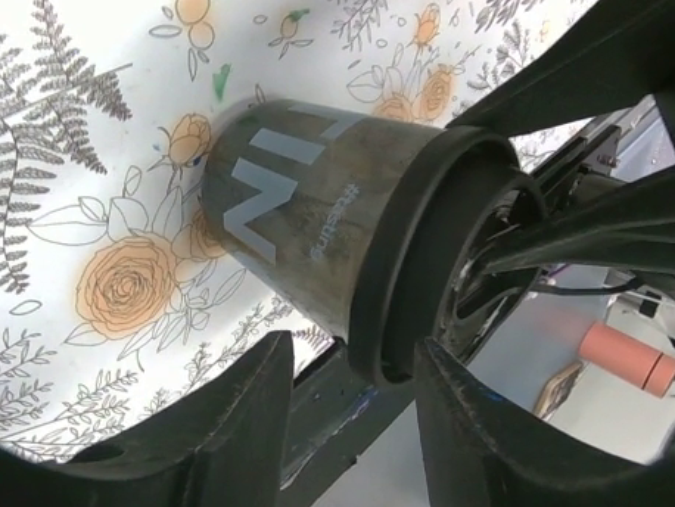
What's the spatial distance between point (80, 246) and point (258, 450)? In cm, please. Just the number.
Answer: 12.2
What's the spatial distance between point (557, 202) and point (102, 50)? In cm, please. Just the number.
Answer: 42.2
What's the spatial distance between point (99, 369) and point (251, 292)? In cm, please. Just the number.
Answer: 7.3
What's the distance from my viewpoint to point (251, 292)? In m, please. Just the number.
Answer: 0.264
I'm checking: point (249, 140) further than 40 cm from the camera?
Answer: no
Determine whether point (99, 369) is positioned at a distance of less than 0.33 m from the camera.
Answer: yes
